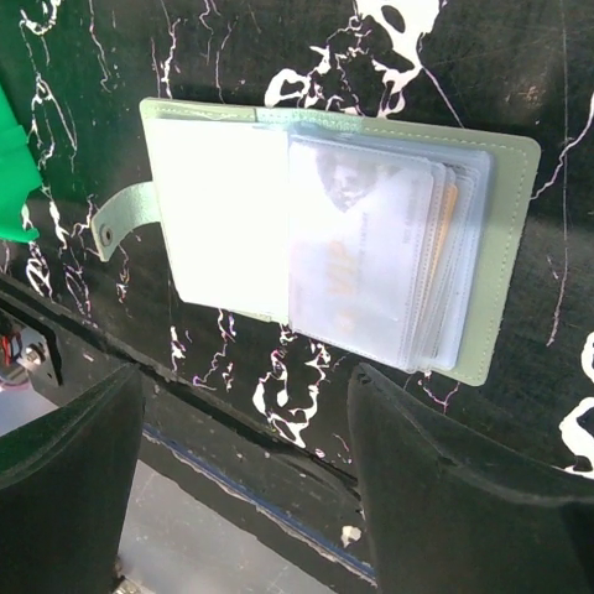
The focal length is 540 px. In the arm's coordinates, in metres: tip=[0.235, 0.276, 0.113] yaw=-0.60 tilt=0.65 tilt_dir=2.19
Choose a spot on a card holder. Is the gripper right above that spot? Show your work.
Card holder: at (218, 194)
Where the gripper would land: (355, 236)
Error right in the picture ≈ -0.063 m
Error up in the picture ≈ 0.000 m
Picture right, in the arm's axes = (cos(yaw), sin(yaw)) = (cos(-0.60), sin(-0.60)) = (0.825, -0.565)
Picture up, in the arm's axes = (-sin(yaw), cos(yaw)) = (0.565, 0.825)
Move = error right * picture right + error up * picture up = -0.063 * (0.825, -0.565) + 0.000 * (0.565, 0.825) = (-0.052, 0.036) m
Goal = tip + move = (0.235, 0.276) + (-0.052, 0.036) = (0.183, 0.312) m
Length of the move = sqrt((-0.052)^2 + 0.036^2) = 0.063 m
Lined up (within 0.02 m)? 0.063 >= 0.02, so no
